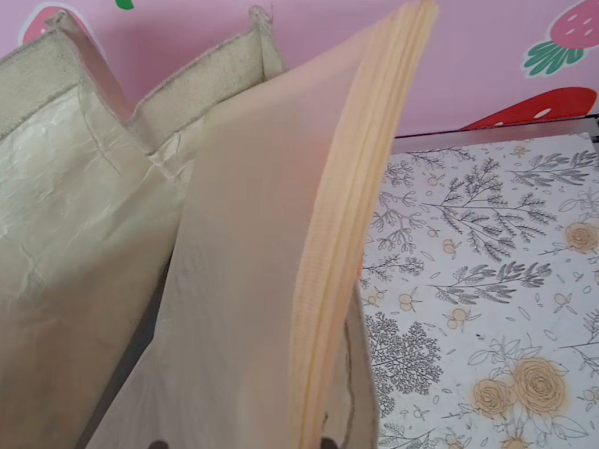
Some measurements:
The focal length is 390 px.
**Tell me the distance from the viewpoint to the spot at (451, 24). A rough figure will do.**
14 inches

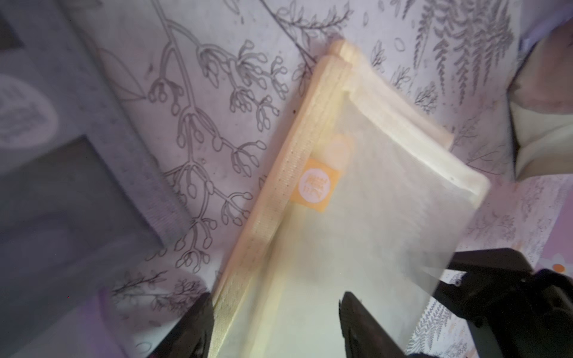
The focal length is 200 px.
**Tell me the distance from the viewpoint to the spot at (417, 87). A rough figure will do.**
5 inches

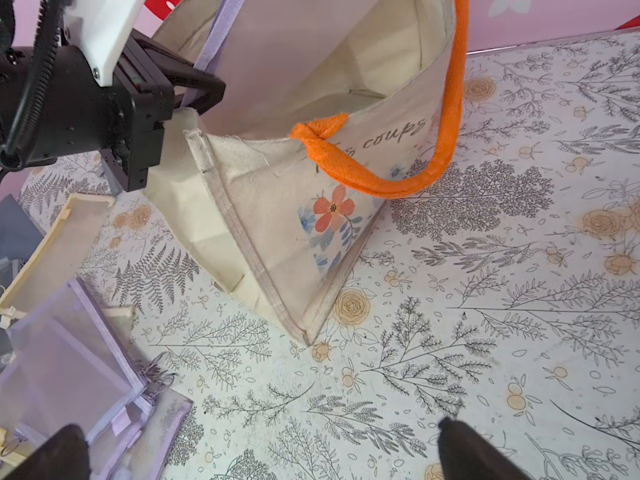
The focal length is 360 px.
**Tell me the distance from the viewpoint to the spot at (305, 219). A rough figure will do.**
11 inches

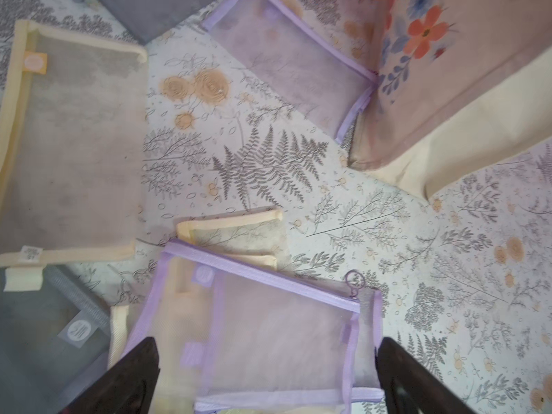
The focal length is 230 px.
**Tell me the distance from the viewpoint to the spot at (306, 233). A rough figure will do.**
11 inches

